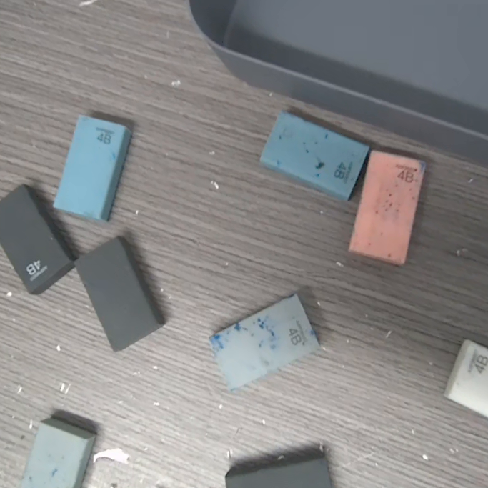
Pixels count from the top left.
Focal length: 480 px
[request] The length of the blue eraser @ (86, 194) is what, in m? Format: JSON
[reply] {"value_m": 0.04}
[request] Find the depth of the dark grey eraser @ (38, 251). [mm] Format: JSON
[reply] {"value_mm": 228}
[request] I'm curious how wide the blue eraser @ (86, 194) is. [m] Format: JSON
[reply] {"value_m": 0.03}
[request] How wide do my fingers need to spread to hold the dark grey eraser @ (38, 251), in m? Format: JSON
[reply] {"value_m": 0.03}
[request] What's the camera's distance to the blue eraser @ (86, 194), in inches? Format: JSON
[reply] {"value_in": 9}
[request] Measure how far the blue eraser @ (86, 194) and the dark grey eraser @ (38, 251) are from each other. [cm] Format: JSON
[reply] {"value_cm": 3}
